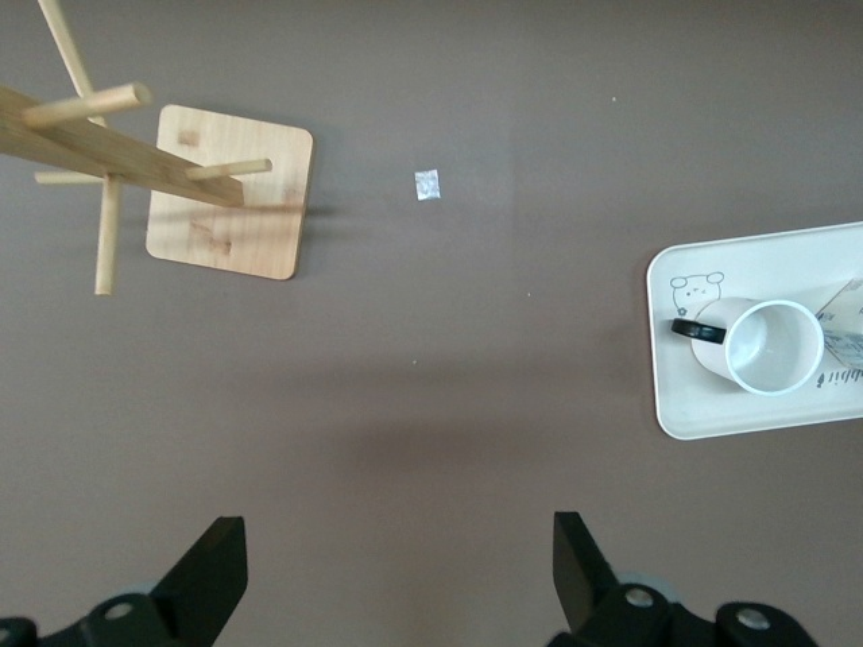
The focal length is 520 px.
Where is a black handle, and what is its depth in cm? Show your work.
Pixel: (684, 326)
Edge pixels: (672, 324), (723, 337)
Span in pixels = √((723 − 672)² + (337 − 324)²) = 53 px
True span ≈ 5.4 cm
Distance = focal length × true span ÷ span in pixels = 520 × 5.4 ÷ 53 = 53.0 cm
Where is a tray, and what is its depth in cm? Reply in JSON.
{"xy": [804, 266], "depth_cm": 57.2}
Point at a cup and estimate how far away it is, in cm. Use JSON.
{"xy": [762, 344], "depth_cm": 58.4}
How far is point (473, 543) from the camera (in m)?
0.61
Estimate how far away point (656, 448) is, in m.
0.60
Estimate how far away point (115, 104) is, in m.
0.23
